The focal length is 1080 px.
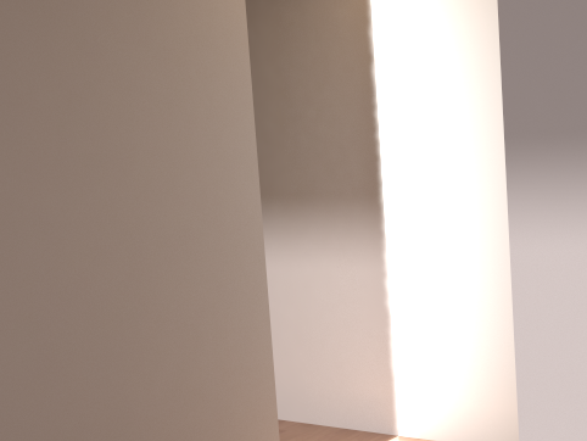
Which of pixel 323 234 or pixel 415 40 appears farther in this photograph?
pixel 323 234

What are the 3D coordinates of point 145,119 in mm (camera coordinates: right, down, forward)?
(-589, -400, 4381)

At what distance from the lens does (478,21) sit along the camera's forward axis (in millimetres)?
5485

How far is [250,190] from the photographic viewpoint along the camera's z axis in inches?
192

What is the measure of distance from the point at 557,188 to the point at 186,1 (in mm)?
2732

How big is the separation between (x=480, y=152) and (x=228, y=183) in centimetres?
150

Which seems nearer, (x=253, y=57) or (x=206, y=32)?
(x=206, y=32)

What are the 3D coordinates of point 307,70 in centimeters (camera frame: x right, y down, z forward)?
(8, -86, 619)

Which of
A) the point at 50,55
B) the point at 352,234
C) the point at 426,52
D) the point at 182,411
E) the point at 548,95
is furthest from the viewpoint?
the point at 352,234

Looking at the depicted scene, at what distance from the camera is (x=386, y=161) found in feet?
19.5

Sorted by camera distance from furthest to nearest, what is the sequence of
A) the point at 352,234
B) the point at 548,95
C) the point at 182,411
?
the point at 352,234 > the point at 182,411 > the point at 548,95

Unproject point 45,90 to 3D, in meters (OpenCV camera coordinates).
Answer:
(-0.90, -0.47, 4.00)

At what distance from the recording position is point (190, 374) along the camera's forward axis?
457cm

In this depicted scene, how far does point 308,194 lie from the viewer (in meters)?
6.29

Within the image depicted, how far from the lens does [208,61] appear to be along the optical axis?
15.3 feet

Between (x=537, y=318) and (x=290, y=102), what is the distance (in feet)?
13.8

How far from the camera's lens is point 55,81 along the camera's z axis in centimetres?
403

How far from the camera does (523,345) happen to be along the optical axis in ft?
7.37

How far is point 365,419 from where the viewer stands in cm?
622

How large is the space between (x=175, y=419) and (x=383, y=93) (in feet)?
7.48

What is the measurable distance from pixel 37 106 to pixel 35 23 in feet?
0.97

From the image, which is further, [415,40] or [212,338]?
[415,40]

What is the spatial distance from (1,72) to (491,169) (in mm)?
2651
